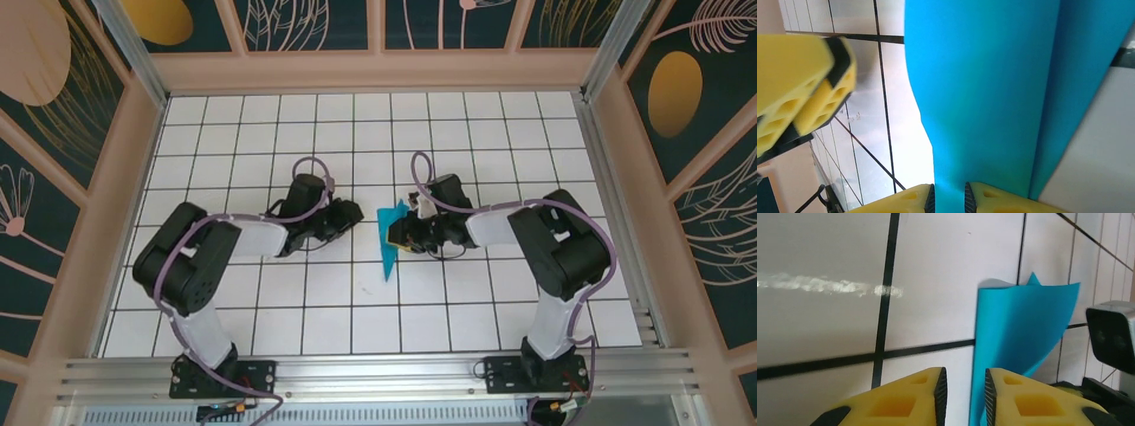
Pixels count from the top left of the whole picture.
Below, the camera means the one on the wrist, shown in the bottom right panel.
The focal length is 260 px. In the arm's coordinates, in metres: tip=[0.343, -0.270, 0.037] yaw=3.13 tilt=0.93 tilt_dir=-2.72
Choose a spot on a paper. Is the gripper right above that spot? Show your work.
Paper: pixel (1022, 330)
Where the gripper would land: (915, 359)
Offset right in the image ≈ 0.089 m
Offset up in the image ≈ -0.006 m, ignoring height (the point only appears above the landing spot because of the viewpoint)
Image right, in the arm's axes = (cos(yaw), sin(yaw)) = (cos(3.13), sin(3.13)) = (-1.000, 0.012)
Image up, in the arm's axes = (-sin(yaw), cos(yaw)) = (-0.012, -1.000)
Move = offset right × image right + offset up × image up = 0.089 × (-1.000, 0.012) + (-0.006) × (-0.012, -1.000) = (-0.089, 0.007) m
Target = tip + move = (0.343, -0.270) + (-0.089, 0.007) = (0.254, -0.263) m
Length of the move = √((-0.089)² + 0.007²) = 0.089 m
Lined up (within 0.02 m)? 0.089 ≥ 0.02, so no
